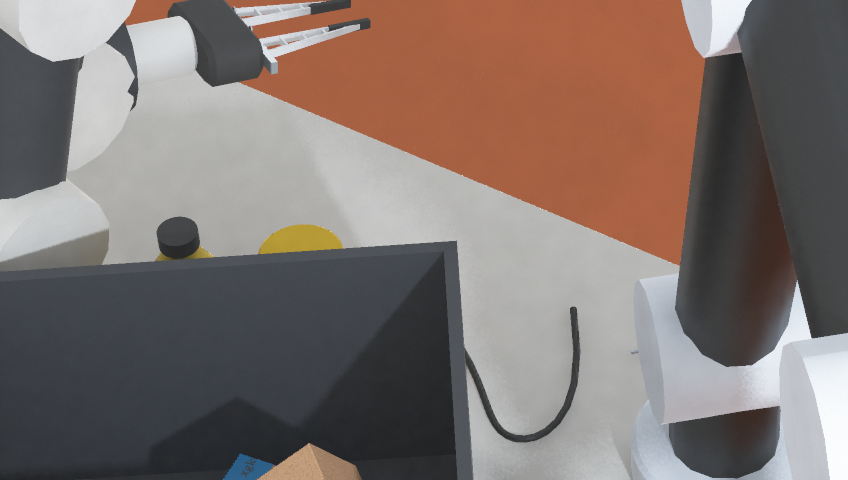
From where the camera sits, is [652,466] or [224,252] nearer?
[652,466]

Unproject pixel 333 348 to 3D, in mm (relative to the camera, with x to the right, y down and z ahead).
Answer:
(-65, 78, 1971)

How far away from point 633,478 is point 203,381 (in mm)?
325

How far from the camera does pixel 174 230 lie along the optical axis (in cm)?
198.1

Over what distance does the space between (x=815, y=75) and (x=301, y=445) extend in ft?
2.312

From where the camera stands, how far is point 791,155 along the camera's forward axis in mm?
1444

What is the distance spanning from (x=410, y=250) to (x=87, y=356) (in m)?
0.251

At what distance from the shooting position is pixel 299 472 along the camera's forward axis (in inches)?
73.27

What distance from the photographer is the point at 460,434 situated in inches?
70.33

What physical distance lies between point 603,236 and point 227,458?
37.3cm

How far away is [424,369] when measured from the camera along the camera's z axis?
78.36 inches

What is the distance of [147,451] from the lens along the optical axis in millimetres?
2043

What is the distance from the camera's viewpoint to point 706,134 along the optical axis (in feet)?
5.507

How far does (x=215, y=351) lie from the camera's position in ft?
6.458

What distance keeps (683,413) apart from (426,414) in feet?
0.697

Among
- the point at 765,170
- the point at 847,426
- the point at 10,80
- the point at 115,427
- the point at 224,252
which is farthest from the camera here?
the point at 224,252

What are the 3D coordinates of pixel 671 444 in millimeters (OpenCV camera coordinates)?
(181, 150, 2011)

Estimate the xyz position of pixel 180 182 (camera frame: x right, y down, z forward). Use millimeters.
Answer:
(-203, -48, 2289)

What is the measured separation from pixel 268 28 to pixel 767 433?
1.978m

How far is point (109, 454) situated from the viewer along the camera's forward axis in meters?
2.044

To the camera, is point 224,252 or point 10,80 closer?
point 10,80

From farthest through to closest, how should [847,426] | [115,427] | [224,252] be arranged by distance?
[224,252] → [115,427] → [847,426]
